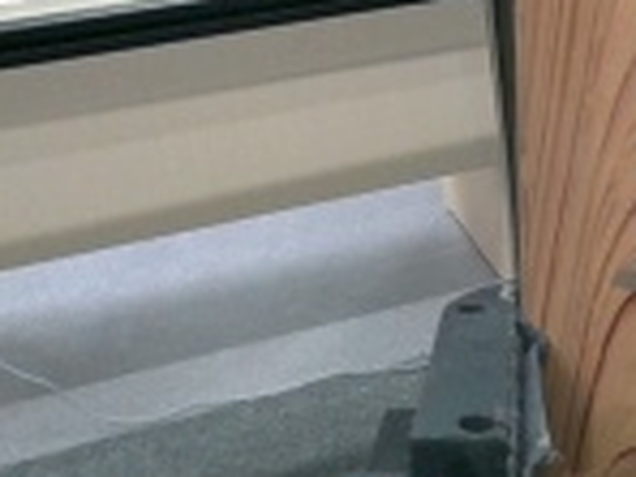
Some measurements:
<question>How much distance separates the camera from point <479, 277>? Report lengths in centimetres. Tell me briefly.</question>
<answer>Point <479, 277> is at a depth of 210 centimetres.</answer>
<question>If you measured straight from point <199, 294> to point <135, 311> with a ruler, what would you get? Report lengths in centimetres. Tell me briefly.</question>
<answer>The distance of point <199, 294> from point <135, 311> is about 14 centimetres.</answer>
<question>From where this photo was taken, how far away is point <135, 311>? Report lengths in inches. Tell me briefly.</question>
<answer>From the viewpoint of this photo, point <135, 311> is 87 inches away.</answer>
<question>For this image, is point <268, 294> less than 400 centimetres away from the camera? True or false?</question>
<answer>true</answer>
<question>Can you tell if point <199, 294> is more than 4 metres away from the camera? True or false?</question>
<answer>false</answer>
